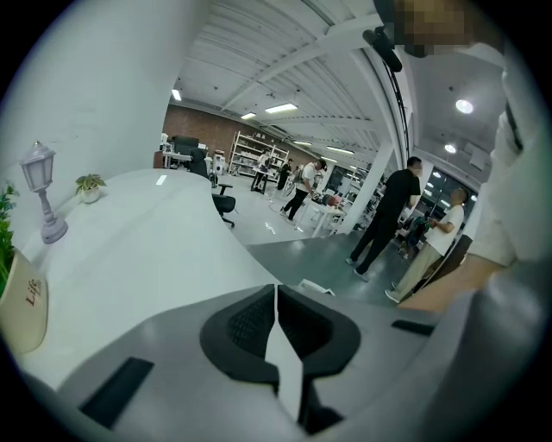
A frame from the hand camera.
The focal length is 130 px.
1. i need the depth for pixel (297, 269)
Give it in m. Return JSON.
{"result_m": 1.424}
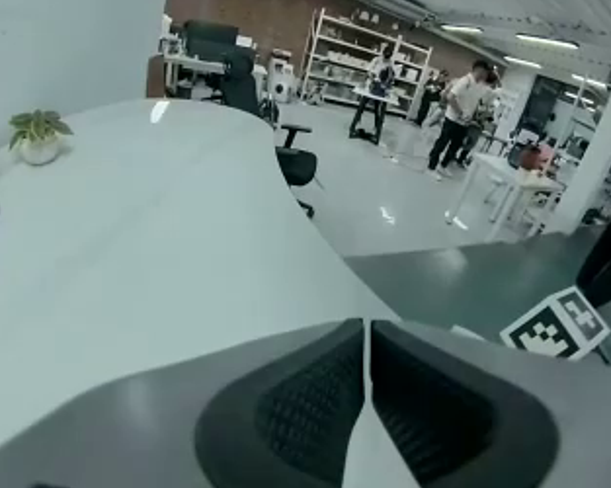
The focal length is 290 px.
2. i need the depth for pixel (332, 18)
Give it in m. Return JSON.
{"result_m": 4.177}
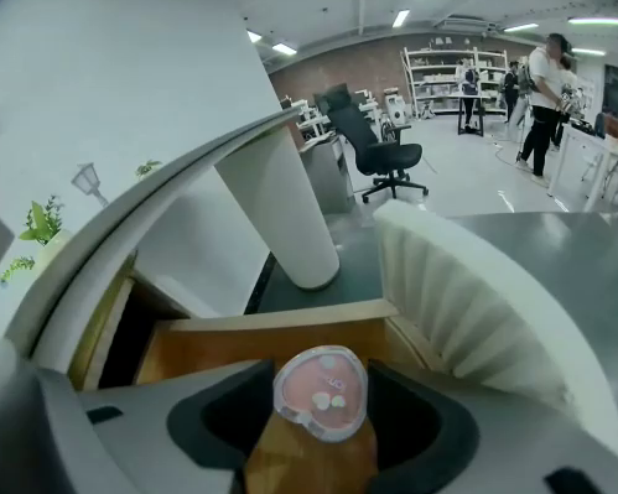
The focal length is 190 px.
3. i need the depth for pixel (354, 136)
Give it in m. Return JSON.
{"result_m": 1.505}
